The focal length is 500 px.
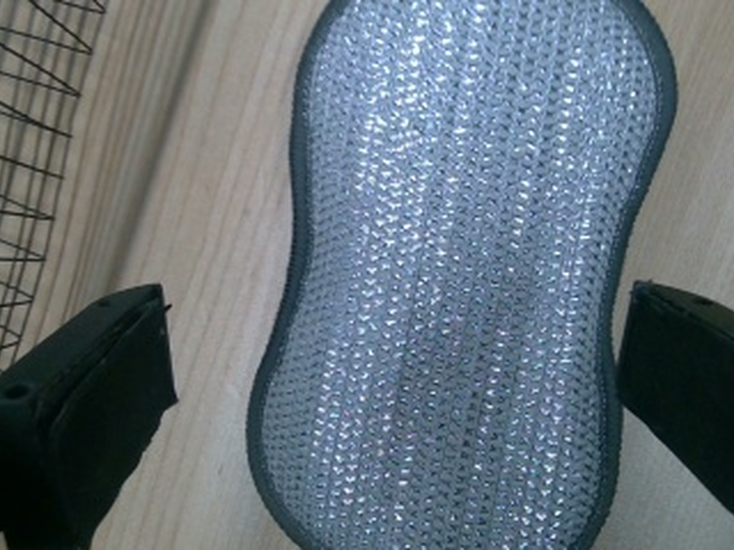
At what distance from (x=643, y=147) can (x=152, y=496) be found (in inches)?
7.20

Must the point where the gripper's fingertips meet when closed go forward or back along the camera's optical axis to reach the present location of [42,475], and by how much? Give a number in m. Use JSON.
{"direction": "back", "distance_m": 0.058}

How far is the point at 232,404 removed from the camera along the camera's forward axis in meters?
0.160

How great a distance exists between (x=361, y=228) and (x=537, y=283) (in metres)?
0.050

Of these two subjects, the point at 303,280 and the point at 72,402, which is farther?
the point at 303,280

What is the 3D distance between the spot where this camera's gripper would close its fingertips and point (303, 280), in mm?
35

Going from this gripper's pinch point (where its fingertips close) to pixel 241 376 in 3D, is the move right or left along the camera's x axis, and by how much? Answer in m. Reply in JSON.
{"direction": "left", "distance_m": 0.044}

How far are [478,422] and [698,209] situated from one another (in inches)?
3.42

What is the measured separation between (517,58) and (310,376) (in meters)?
0.102

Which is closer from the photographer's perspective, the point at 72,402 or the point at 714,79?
the point at 72,402

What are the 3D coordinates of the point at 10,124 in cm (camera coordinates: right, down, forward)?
(-11.8, -5.0, 15.7)

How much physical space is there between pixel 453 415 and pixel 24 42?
179mm

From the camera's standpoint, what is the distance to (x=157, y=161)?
0.511ft

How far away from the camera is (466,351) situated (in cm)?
13.7

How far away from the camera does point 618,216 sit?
0.444 ft

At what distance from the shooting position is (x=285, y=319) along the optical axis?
14.3 centimetres

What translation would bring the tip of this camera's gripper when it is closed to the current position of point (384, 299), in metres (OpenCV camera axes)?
(0.001, -0.001, 0.023)

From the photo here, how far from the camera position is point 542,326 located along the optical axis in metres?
0.136

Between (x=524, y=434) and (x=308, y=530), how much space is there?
2.60 inches

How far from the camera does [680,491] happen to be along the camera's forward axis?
151 mm

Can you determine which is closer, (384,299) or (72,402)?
(72,402)

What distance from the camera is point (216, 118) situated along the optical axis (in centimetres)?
15.4

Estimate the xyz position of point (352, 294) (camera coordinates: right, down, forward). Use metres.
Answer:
(-0.004, 0.005, 0.137)

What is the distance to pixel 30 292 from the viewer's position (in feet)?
0.521

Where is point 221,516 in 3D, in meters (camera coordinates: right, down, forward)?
(-0.049, 0.080, 0.162)
